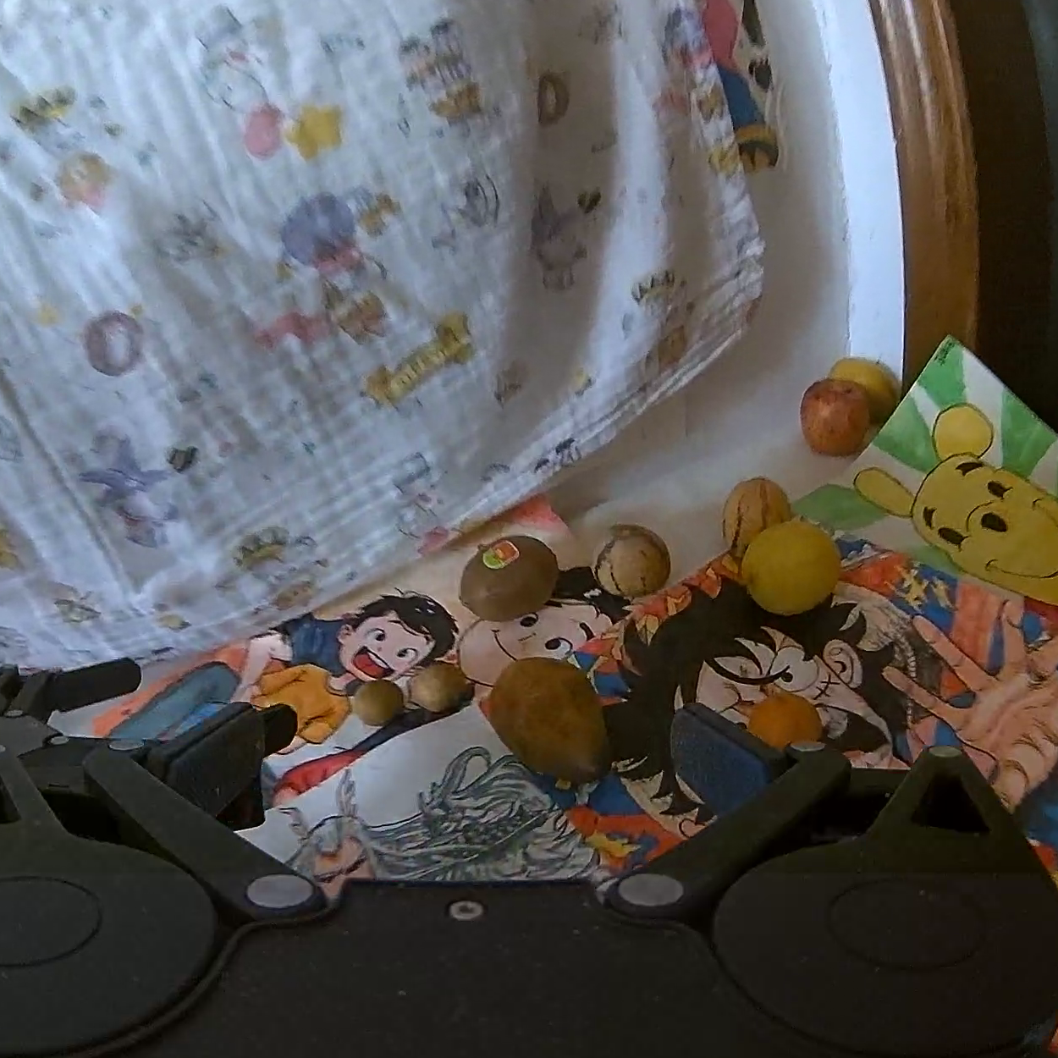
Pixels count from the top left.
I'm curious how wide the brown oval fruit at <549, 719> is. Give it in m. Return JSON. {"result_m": 0.05}
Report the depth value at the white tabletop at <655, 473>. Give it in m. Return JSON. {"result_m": 0.49}
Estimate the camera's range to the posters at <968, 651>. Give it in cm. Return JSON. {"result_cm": 27}
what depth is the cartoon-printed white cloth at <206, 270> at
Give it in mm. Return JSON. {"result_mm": 286}
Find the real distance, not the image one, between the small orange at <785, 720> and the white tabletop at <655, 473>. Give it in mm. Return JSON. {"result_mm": 269}
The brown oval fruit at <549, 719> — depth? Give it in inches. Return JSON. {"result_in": 11}
